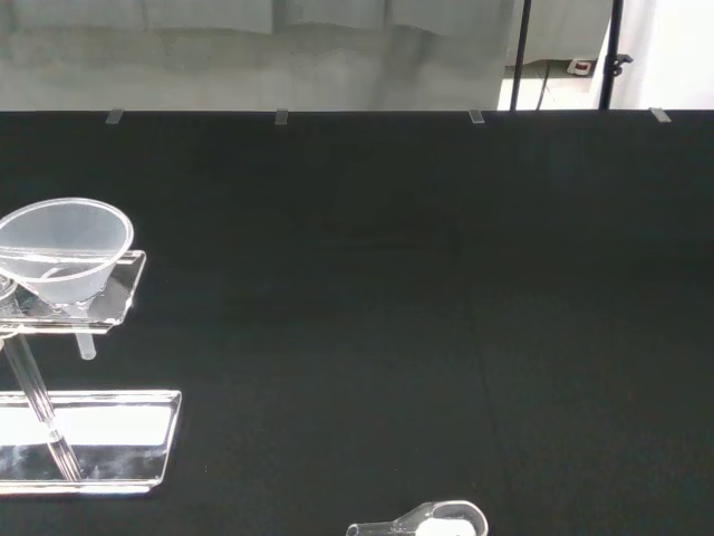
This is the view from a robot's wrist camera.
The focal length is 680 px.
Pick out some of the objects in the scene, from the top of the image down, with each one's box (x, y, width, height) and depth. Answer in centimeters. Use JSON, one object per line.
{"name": "clear plastic funnel", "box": [0, 198, 134, 109], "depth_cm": 46.9}
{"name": "clear acrylic stand", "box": [0, 199, 181, 296], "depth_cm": 46.6}

